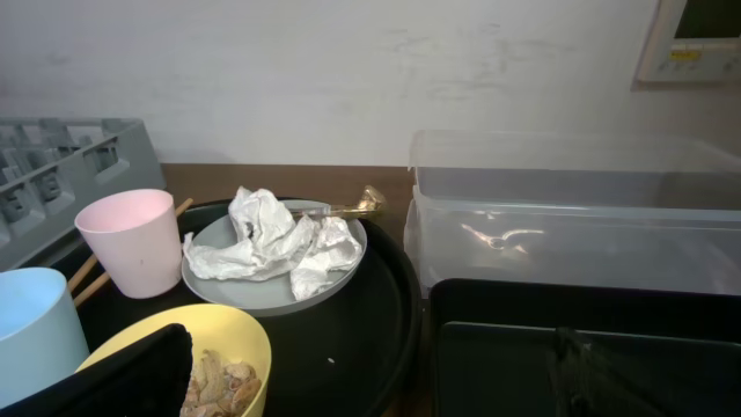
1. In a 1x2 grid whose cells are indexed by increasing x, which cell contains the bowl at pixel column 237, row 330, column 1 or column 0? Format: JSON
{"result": "column 0"}
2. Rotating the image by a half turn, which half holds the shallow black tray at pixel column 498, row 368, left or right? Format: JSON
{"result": "left"}
